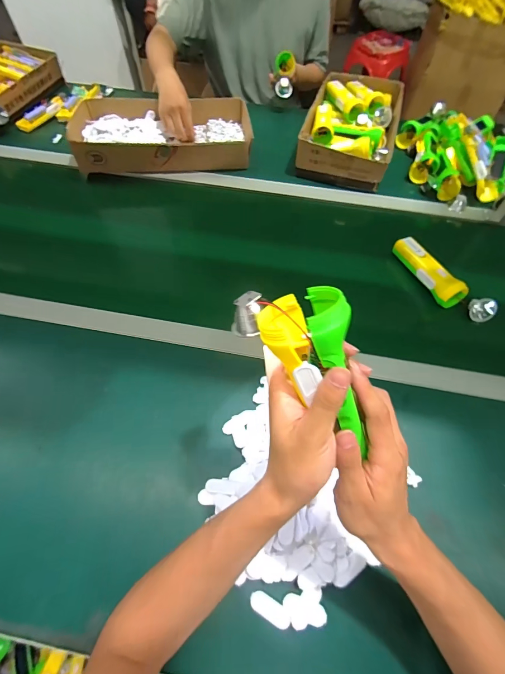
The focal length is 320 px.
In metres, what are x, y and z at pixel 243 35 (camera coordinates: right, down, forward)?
(-0.027, -0.949, 1.002)

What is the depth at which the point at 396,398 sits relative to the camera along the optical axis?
0.497 m

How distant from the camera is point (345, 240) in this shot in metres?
0.997

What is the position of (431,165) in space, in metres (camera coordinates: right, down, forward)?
(0.441, -0.422, 0.784)

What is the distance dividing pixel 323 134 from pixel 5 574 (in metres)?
0.995

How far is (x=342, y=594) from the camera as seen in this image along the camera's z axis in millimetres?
410

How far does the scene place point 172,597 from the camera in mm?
284

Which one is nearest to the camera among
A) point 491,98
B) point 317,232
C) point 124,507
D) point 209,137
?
point 124,507

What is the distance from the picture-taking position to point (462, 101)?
1773 mm

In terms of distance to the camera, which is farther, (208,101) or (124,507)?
(208,101)

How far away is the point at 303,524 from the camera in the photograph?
0.398m

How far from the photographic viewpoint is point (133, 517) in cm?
42.3

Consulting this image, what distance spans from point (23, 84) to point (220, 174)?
63.3cm

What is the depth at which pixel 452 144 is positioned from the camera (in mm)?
788

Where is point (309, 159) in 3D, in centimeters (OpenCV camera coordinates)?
(13.3, -41.3, 74.2)

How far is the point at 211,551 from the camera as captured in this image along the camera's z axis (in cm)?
27.6

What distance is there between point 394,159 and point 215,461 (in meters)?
0.886

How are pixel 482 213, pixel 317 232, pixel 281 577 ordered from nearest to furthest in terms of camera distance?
pixel 281 577
pixel 482 213
pixel 317 232

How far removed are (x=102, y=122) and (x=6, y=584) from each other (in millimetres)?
967

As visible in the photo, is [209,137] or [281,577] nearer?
[281,577]

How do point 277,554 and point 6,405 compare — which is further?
point 6,405

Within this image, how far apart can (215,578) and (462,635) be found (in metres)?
0.221

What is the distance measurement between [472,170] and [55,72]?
1.215 meters
